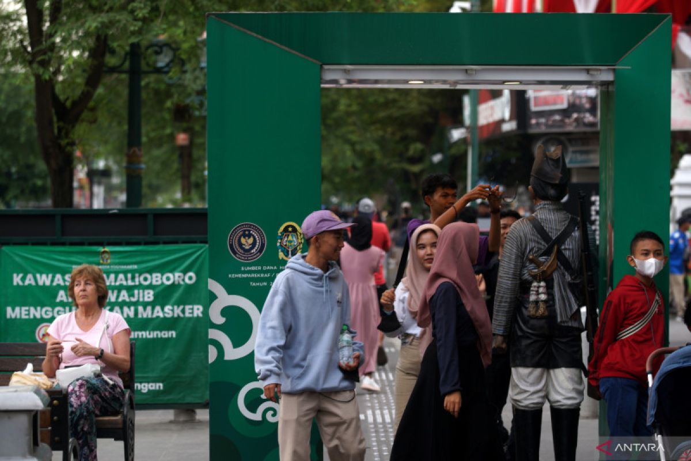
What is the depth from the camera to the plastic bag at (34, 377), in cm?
1359.4
